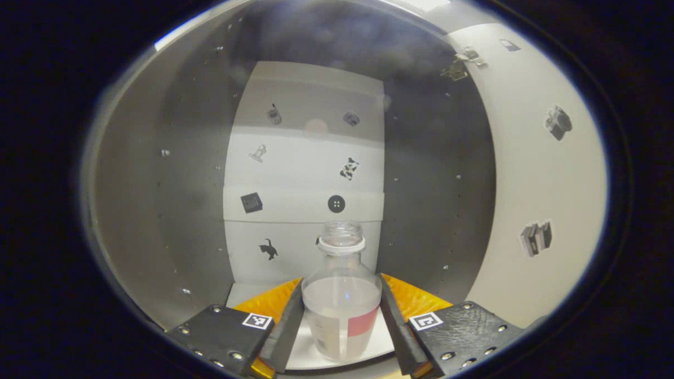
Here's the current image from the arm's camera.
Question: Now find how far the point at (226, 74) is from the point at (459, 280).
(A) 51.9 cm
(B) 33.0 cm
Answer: A

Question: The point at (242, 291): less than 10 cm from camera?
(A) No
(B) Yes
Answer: A

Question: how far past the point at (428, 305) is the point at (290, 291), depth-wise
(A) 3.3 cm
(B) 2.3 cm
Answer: A

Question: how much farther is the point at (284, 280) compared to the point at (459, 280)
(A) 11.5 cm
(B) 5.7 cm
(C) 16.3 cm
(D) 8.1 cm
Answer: C

